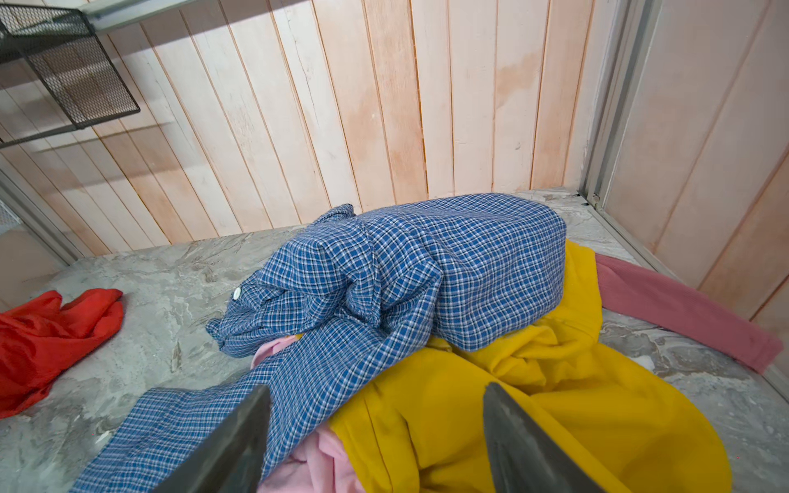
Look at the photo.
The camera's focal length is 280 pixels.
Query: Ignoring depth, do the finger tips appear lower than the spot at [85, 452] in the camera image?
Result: no
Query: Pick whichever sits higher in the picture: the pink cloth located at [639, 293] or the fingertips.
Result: the pink cloth located at [639, 293]
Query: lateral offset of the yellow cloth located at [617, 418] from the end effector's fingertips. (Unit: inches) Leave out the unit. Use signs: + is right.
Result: +6.6
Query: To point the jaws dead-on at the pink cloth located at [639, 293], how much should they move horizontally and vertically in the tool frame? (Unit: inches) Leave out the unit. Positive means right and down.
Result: [+10.6, +3.2]
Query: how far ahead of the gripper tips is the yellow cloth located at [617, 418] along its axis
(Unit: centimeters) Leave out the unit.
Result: 5.4
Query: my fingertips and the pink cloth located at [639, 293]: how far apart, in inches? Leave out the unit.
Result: 12.8
